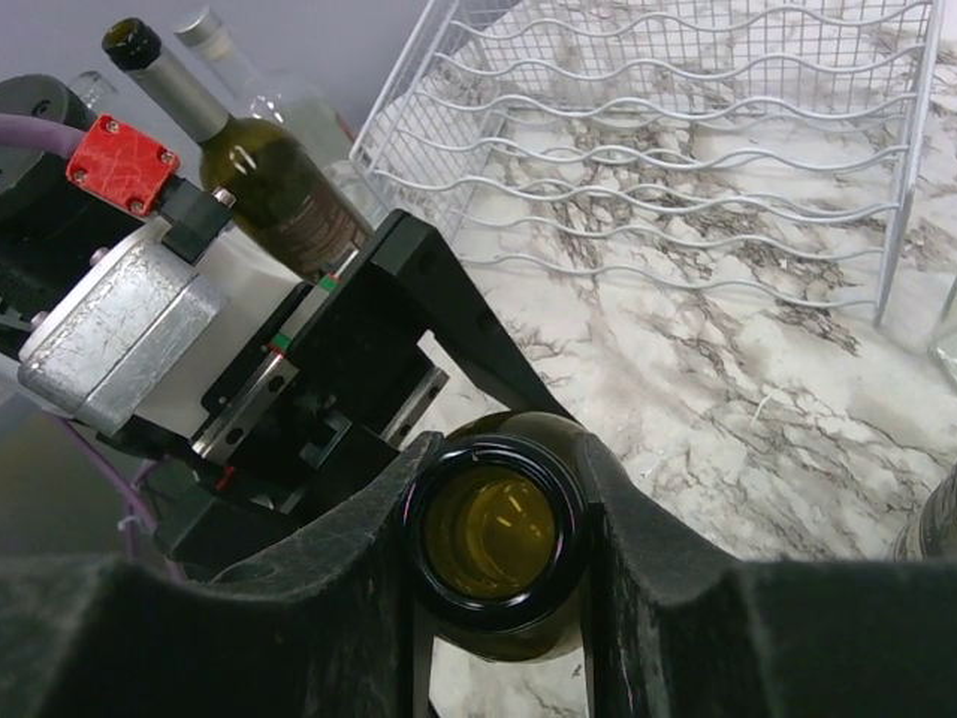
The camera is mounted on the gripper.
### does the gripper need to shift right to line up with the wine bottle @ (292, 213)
Nope

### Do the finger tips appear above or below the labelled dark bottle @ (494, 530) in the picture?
Above.

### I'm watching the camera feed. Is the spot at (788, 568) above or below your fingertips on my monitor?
Below.

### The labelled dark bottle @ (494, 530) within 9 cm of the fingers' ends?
Yep

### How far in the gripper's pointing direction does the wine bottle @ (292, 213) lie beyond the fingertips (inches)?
Approx. 11 in.

